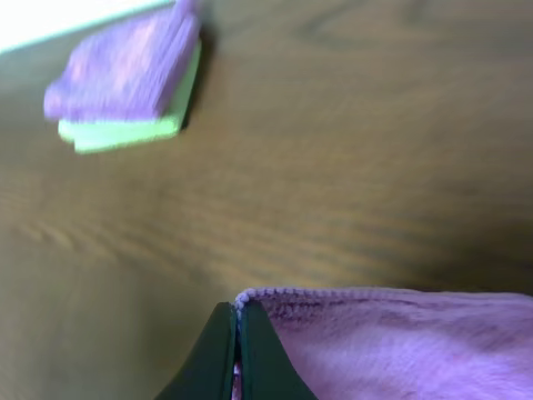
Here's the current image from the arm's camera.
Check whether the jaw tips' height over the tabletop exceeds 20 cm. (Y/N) N
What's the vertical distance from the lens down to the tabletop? 23.4 cm
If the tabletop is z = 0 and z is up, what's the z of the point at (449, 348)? 2.5 cm
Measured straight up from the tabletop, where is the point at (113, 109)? 5.1 cm
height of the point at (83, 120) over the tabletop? 4.9 cm
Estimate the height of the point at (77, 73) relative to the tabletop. 6.0 cm
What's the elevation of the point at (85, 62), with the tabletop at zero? 5.9 cm
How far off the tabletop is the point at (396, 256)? 0.0 cm
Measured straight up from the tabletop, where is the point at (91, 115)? 5.1 cm
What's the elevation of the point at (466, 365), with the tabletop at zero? 2.1 cm
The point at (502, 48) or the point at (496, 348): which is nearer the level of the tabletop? The point at (502, 48)
